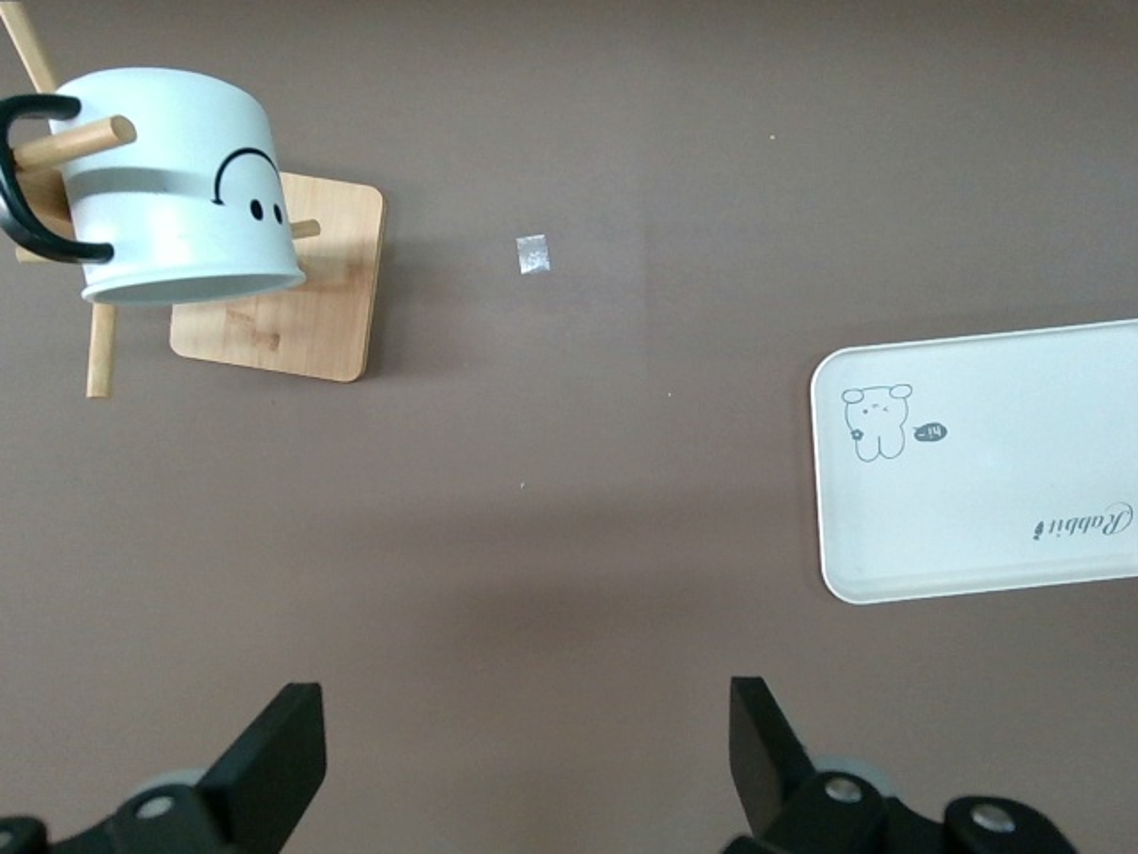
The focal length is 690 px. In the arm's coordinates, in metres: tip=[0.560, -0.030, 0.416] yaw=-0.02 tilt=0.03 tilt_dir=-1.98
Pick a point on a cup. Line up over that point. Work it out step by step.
Cup: at (171, 187)
Where the gripper would land: (569, 449)
Offset right in the picture ≈ -0.158 m
Offset up in the picture ≈ 0.153 m
Picture right, in the arm's axes = (cos(yaw), sin(yaw)) = (cos(-0.02), sin(-0.02)) = (1.000, -0.020)
Picture up, in the arm's axes = (-sin(yaw), cos(yaw)) = (0.020, 1.000)
Move = offset right × picture right + offset up × picture up = -0.158 × (1.000, -0.020) + 0.153 × (0.020, 1.000) = (-0.155, 0.156) m
New position = tip + move = (0.560, -0.030) + (-0.155, 0.156) = (0.405, 0.126) m
Length of the move = √((-0.155)² + 0.156²) = 0.220 m
Lined up before the move (within 0.02 m)? 0.220 ≥ 0.02, so no
